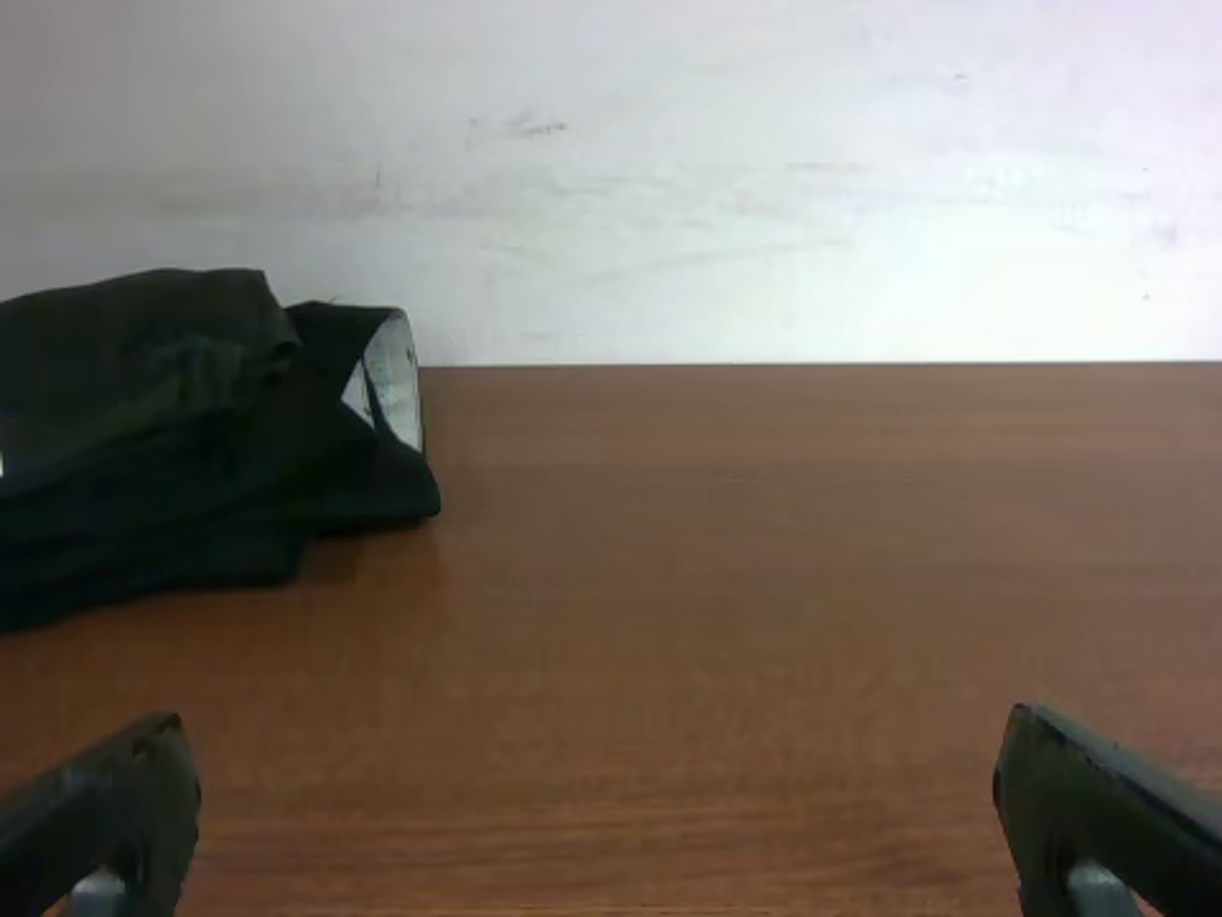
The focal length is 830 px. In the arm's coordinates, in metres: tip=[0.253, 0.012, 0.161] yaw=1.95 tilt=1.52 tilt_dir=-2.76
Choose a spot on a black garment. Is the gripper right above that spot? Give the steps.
Black garment: at (59, 383)
Spot straight below the gripper: below the picture
Gap right in the picture ≈ -0.270 m
Gap up in the picture ≈ 0.303 m
Picture right, in the arm's axes = (cos(yaw), sin(yaw)) = (cos(1.95), sin(1.95)) = (-0.370, 0.929)
Picture up, in the arm's axes = (-sin(yaw), cos(yaw)) = (-0.929, -0.370)
Move = gap right × picture right + gap up × picture up = -0.270 × (-0.370, 0.929) + 0.303 × (-0.929, -0.370) = (-0.182, -0.363) m
Goal = tip + move = (0.253, 0.012) + (-0.182, -0.363) = (0.071, -0.351) m
Distance to move = √((-0.182)² + (-0.363)²) = 0.406 m
Lined up (within 0.02 m)? 0.406 ≥ 0.02, so no
